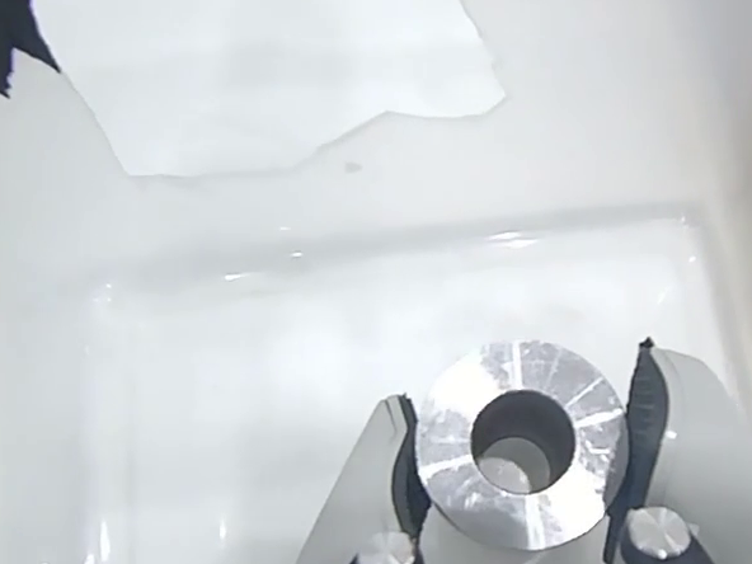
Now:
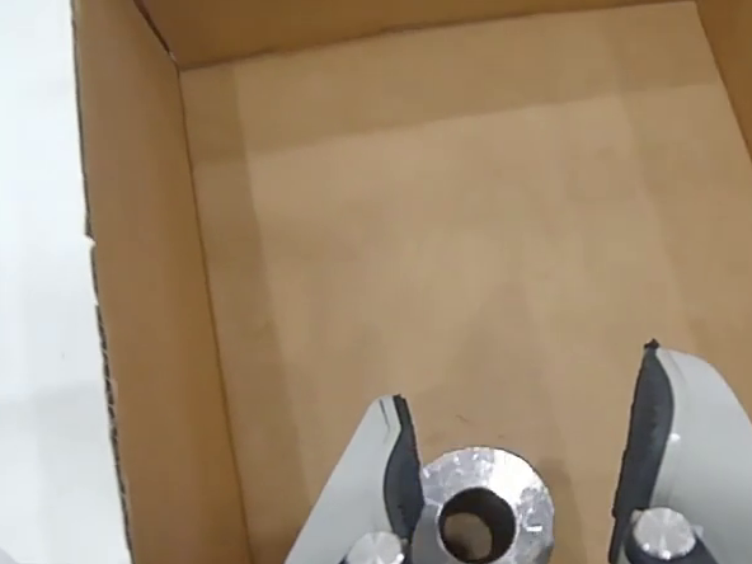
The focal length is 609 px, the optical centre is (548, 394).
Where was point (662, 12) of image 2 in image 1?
out of view
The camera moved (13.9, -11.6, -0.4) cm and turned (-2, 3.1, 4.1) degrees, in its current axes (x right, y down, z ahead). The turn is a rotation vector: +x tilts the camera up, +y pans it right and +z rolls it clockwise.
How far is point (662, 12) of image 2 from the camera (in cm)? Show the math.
Same point in image 1: out of view, so can't triangulate
Depth ≈ 23.7 cm
